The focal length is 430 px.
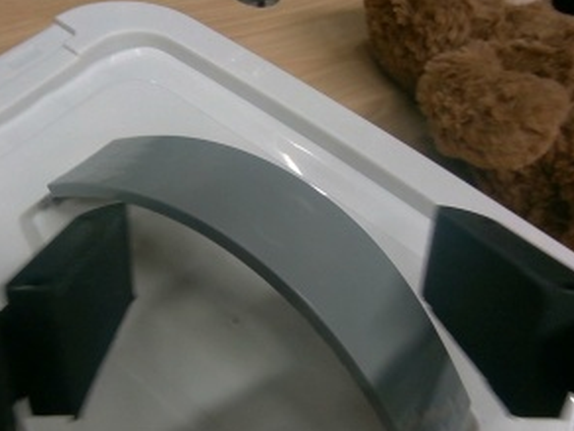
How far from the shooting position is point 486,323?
84 millimetres

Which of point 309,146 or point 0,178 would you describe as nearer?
point 0,178

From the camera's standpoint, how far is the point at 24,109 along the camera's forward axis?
139 mm

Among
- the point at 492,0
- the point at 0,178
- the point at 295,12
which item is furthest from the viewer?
the point at 295,12

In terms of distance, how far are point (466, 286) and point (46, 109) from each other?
0.468 ft

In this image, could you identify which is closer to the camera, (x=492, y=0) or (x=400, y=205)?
(x=400, y=205)

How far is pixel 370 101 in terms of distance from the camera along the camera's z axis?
0.362 m

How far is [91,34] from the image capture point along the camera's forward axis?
156 mm

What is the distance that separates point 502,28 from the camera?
0.300 metres

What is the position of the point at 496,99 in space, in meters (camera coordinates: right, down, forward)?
(0.113, -0.063, 0.246)

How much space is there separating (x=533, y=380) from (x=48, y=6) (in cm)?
41.5

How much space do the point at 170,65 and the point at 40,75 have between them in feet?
0.160

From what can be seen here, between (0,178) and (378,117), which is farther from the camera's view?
(378,117)

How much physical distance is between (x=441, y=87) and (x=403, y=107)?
0.087 metres

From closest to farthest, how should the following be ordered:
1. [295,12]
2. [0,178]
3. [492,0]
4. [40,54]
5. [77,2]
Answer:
1. [0,178]
2. [40,54]
3. [492,0]
4. [77,2]
5. [295,12]

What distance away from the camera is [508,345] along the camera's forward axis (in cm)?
7.8

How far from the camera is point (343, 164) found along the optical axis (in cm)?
16.0

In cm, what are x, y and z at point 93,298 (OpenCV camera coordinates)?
(-3.3, 1.4, 6.9)

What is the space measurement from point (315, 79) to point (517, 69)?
14.7 centimetres

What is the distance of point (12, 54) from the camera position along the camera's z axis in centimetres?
14.6

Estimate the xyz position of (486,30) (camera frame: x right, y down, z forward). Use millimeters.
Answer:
(132, -124, 302)

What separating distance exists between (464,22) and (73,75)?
0.258 m

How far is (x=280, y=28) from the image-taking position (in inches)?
15.27
